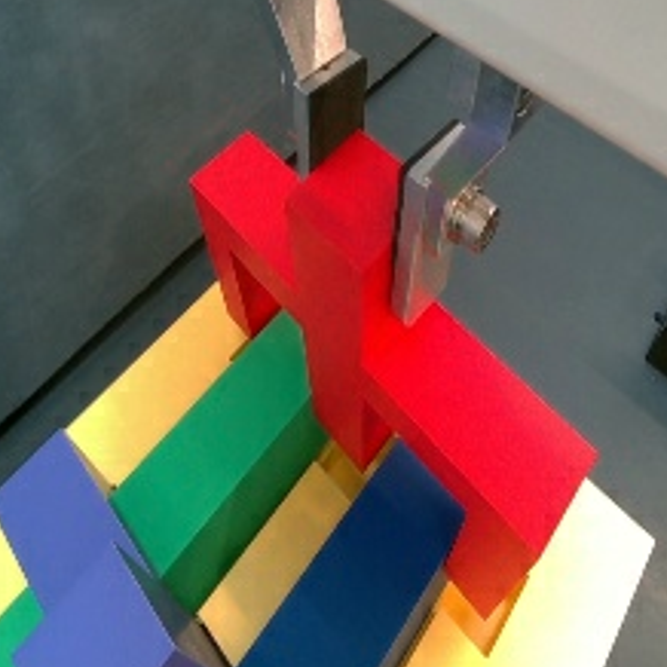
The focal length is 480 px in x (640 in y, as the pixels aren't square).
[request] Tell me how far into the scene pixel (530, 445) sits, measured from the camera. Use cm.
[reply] 13.3 centimeters or so.
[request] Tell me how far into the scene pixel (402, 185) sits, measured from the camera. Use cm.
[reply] 11.6 centimeters or so.
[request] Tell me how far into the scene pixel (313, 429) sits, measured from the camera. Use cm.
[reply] 22.4 centimeters or so.
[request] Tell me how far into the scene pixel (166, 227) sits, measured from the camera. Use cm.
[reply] 34.0 centimeters or so.
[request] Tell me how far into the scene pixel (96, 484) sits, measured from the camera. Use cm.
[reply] 17.8 centimeters or so.
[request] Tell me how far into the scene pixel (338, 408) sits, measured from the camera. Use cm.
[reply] 18.2 centimeters or so.
